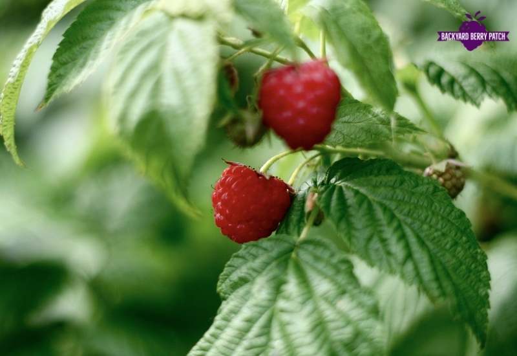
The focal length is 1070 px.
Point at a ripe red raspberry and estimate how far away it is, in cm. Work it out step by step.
Pixel: (300, 102)
Endpoints: (293, 148), (307, 62)
Span in the image = √((307 − 293)² + (148 − 62)²) = 87 px
True span ≈ 2.2 cm
Distance = focal length × true span / span in the image = 1070 × 2.2 / 87 = 27.1 cm
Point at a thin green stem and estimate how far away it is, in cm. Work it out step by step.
Pixel: (252, 50)
Endpoints: (218, 37), (291, 62)
Span in the image = √((291 − 218)² + (62 − 37)²) = 77 px
True span ≈ 2.1 cm
Distance = focal length × true span / span in the image = 1070 × 2.1 / 77 = 29.2 cm
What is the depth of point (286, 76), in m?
0.28
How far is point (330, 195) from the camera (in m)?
0.31
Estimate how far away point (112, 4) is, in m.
0.28
